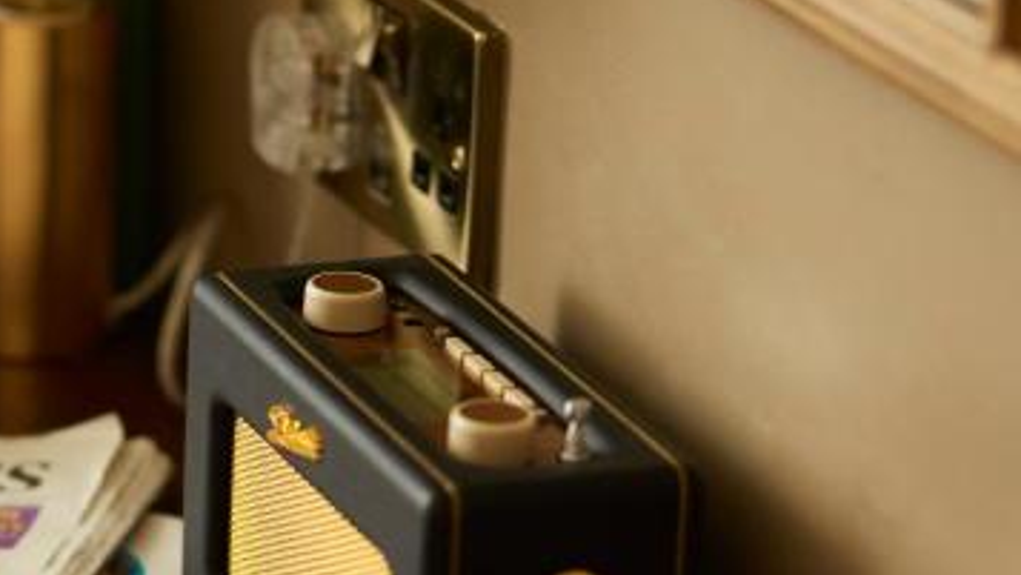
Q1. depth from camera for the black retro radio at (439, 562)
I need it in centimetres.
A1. From the lens, the black retro radio at (439, 562) is about 128.9 centimetres away.

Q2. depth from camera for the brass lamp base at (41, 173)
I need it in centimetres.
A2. From the lens, the brass lamp base at (41, 173) is about 164.5 centimetres away.

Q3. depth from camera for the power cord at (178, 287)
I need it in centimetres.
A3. From the lens, the power cord at (178, 287) is about 167.8 centimetres away.

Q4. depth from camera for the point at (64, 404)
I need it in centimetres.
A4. From the lens, the point at (64, 404) is about 162.8 centimetres away.

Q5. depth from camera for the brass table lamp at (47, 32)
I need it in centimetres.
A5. From the lens, the brass table lamp at (47, 32) is about 163.0 centimetres away.

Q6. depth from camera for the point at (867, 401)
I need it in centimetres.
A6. From the lens, the point at (867, 401) is about 129.9 centimetres away.

